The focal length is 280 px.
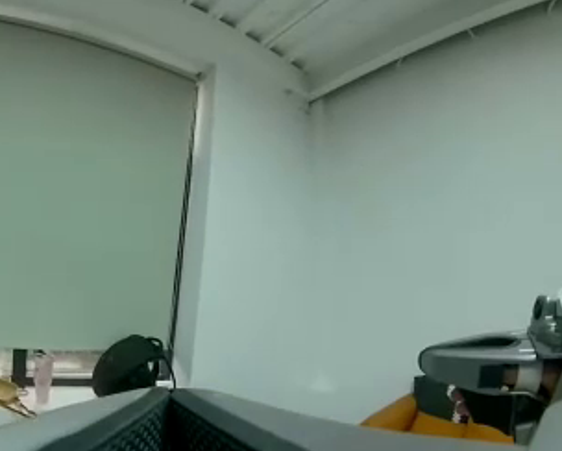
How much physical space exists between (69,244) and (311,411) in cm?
207.5

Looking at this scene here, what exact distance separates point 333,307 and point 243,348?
2.512 feet

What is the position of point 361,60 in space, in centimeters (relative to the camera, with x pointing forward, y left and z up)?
(212.9, -67.8, 123.5)

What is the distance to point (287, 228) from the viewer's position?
82.38 inches

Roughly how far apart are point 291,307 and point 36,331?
1.663 meters

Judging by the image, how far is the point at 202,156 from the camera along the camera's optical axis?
1.736m

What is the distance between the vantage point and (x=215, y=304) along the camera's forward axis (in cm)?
155.0

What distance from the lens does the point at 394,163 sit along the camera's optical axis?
2.044m

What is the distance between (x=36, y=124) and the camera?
3.498 feet

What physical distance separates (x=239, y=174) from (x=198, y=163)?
0.894 ft

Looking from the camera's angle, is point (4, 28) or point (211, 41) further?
point (211, 41)

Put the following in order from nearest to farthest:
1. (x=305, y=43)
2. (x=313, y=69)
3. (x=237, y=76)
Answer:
(x=237, y=76)
(x=305, y=43)
(x=313, y=69)

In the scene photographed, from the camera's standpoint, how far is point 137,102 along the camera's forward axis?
5.097 ft

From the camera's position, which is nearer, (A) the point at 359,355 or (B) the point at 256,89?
(A) the point at 359,355

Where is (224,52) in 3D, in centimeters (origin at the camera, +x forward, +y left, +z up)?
(185.1, 31.4, 123.4)

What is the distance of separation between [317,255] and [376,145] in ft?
3.042

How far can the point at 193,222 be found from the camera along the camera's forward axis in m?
1.673

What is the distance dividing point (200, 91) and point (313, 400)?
243.4 cm

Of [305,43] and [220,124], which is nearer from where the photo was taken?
[220,124]

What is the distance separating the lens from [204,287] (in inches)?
59.30

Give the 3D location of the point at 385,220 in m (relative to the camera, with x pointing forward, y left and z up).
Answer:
(2.018, -0.708, 0.036)

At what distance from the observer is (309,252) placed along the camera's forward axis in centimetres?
225.9

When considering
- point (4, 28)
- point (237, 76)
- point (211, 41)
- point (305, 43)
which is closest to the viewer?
point (4, 28)
